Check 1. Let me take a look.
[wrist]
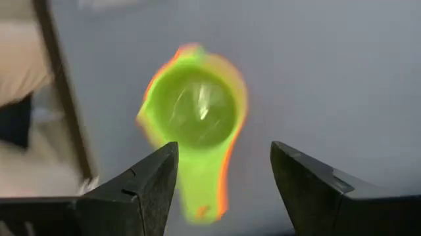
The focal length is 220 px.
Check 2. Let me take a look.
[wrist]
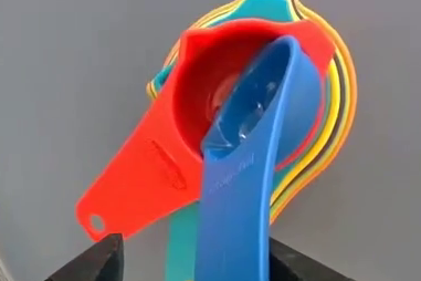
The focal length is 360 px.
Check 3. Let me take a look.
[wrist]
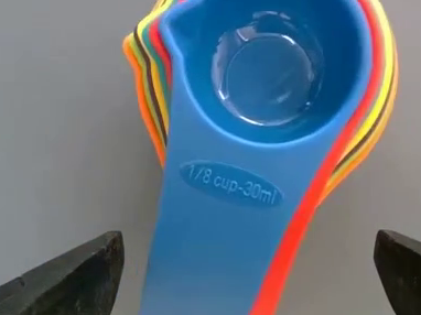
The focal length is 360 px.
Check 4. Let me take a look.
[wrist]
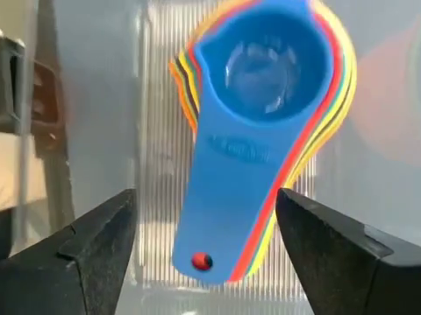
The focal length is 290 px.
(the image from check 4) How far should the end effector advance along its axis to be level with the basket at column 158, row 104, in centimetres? It's 10.3 cm.
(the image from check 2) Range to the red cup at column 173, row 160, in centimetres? Depth: 15.5 cm.
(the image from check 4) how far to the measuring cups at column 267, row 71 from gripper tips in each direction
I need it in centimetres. The measuring cups at column 267, row 71 is 2.8 cm to the right, 4.7 cm up and 5.3 cm forward.
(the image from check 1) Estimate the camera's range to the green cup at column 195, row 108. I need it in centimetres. Estimated at 18.7 cm.
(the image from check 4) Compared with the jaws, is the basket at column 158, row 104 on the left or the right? Left, that's it.
